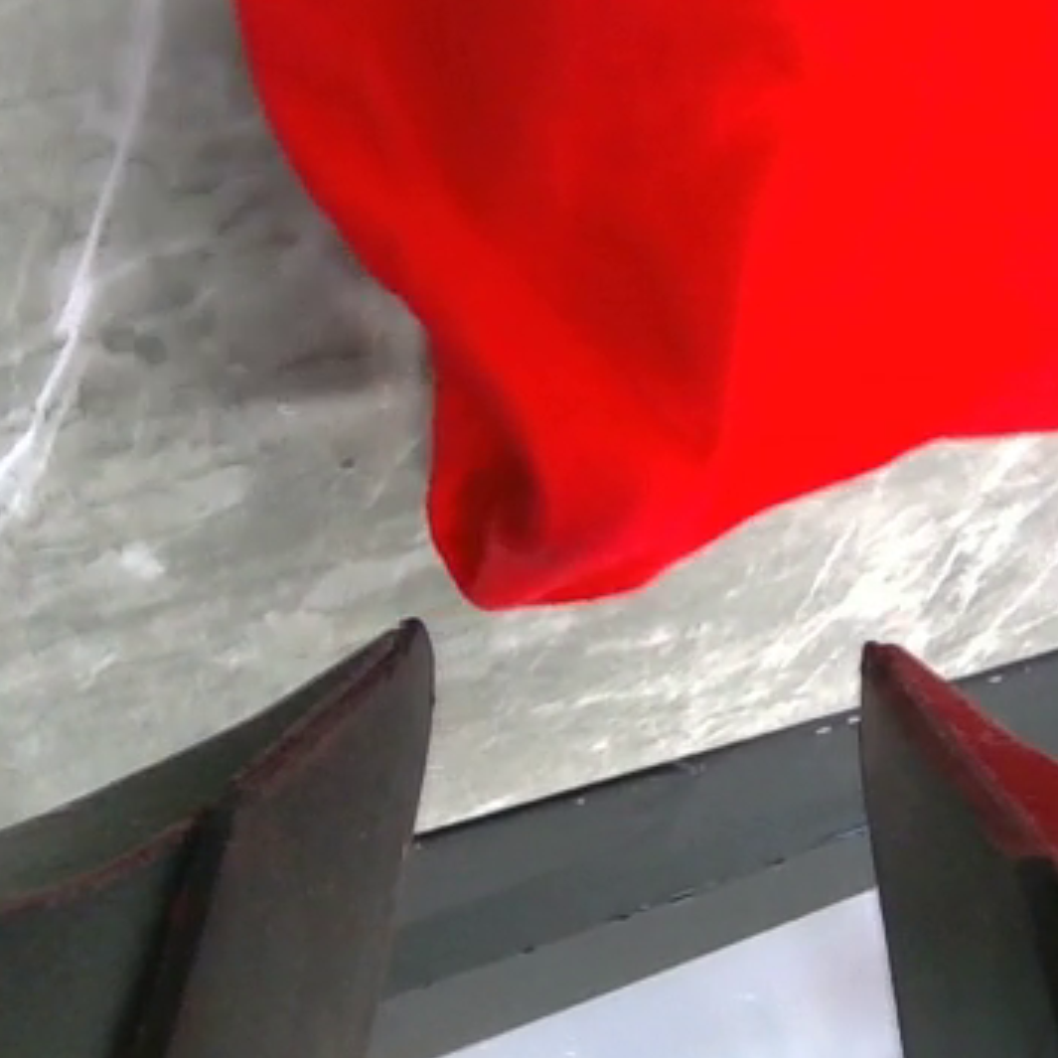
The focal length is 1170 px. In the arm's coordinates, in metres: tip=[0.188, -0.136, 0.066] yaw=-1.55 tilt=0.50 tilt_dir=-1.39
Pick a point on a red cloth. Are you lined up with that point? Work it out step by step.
Red cloth: at (776, 144)
Where the gripper would land: (539, 489)
Offset right in the picture ~ 0.048 m
Offset up in the picture ~ 0.035 m
Picture right, in the arm's axes = (cos(yaw), sin(yaw)) = (cos(-1.55), sin(-1.55)) = (0.021, -1.000)
Picture up, in the arm's axes = (-sin(yaw), cos(yaw)) = (1.000, 0.021)
Move = offset right * picture right + offset up * picture up = 0.048 * (0.021, -1.000) + 0.035 * (1.000, 0.021) = (0.036, -0.047) m
Target = tip + move = (0.188, -0.136) + (0.036, -0.047) = (0.224, -0.183) m
Length of the move = sqrt(0.036**2 + (-0.047)**2) = 0.059 m
Lined up (within 0.02 m)? 0.059 >= 0.02, so no
